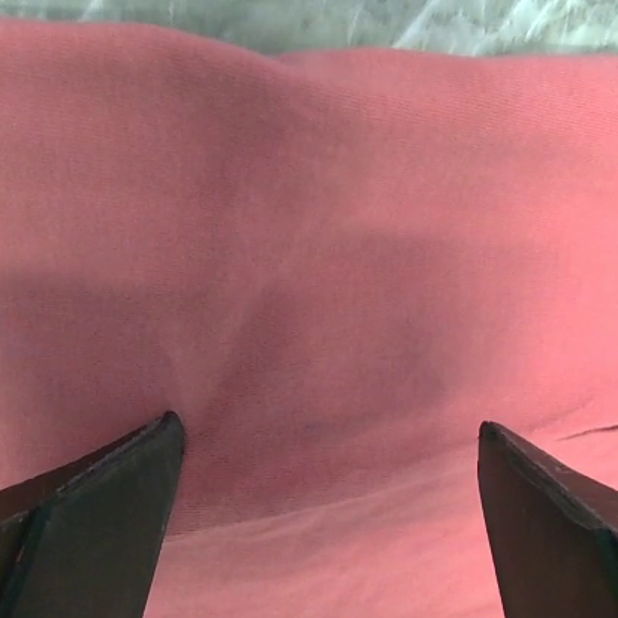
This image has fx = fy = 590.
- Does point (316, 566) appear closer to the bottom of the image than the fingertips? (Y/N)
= Y
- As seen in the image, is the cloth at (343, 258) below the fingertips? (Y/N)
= N
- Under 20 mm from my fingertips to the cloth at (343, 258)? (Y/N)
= N
